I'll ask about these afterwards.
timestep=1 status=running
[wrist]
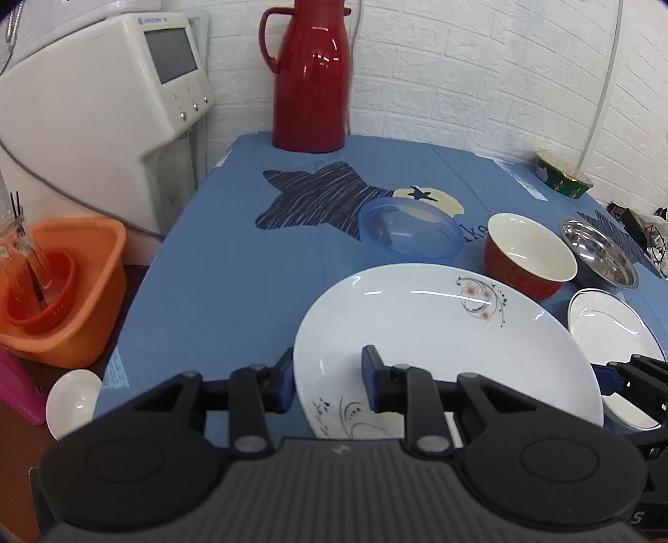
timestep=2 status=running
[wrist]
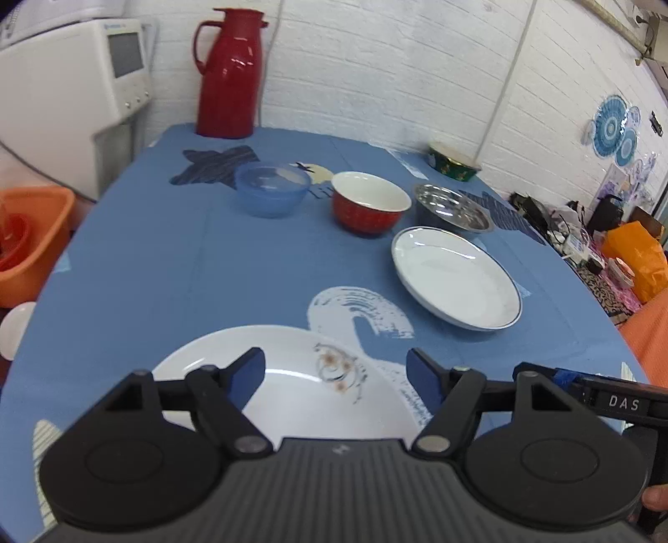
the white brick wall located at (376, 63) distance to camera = 64.8cm
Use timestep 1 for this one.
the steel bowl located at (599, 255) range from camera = 33.6cm
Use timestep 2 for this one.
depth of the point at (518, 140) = 87.1cm
